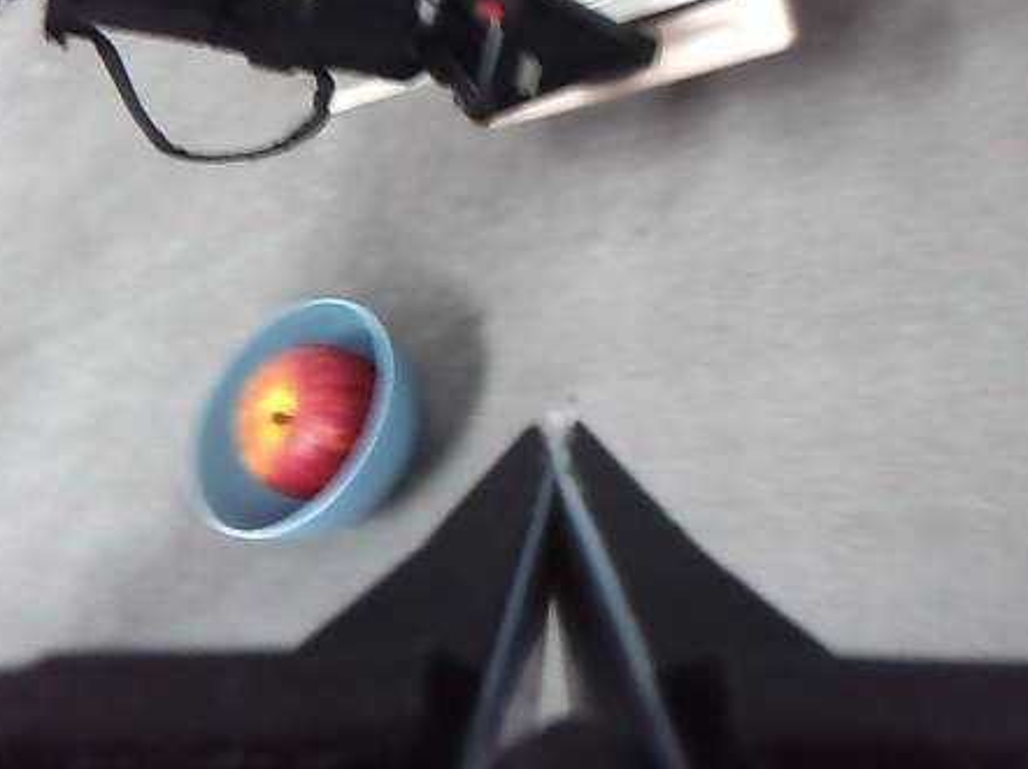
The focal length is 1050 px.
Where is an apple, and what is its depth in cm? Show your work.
Location: (301, 407)
Endpoints: (265, 481), (333, 346)
Span in the image = √((333 - 265)² + (481 - 346)²) = 151 px
Actual span ≈ 6.9 cm
Depth = focal length × actual span / span in the image = 1050 × 6.9 / 151 = 48.0 cm
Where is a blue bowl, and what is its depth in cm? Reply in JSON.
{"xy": [245, 507], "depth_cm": 50.1}
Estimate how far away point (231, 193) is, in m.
0.704
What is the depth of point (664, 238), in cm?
50.5
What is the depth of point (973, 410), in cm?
39.6
